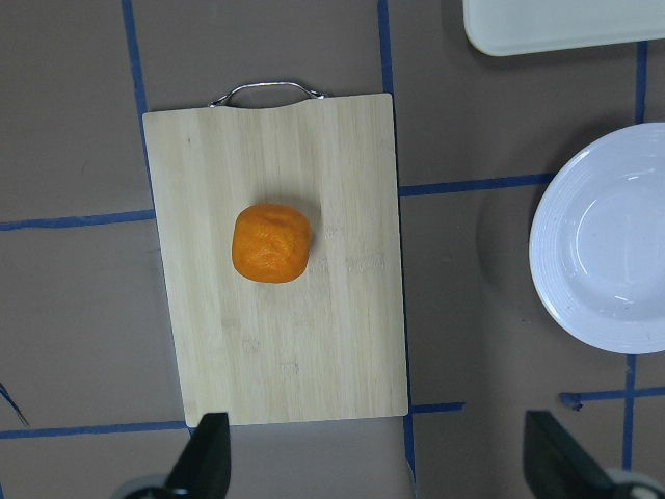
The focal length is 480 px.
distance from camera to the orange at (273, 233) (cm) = 42.0
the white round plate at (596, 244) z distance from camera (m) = 0.477
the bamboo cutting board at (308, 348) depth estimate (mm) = 501
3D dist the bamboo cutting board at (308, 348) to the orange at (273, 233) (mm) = 145
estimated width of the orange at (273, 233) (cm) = 6.8
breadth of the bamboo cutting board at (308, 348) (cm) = 23.9
